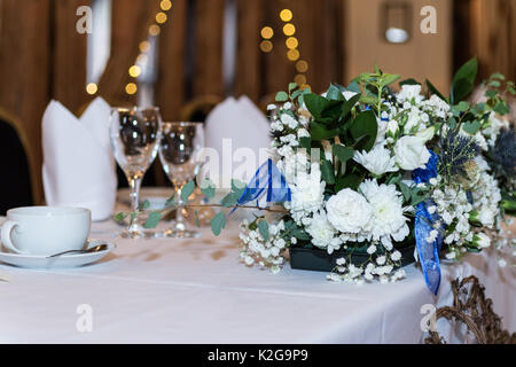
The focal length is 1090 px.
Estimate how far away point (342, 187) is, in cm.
138.8
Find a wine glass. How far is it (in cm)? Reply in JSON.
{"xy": [135, 153], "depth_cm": 168.8}
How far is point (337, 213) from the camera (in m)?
1.344
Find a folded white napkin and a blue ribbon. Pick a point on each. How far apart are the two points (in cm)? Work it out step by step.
Folded white napkin: pixel (79, 158), depth ≈ 180.4 cm
Blue ribbon: pixel (427, 227), depth ≈ 140.9 cm
Gap across the image ≈ 52.5 cm
Depth gap = 180.4 - 140.9 = 39.5 cm
Straight-line distance = sqrt(gap across the image^2 + depth gap^2) = sqrt(52.5^2 + 39.5^2) = 65.7 cm
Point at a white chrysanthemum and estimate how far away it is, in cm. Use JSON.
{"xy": [385, 211], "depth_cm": 136.1}
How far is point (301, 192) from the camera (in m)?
1.382
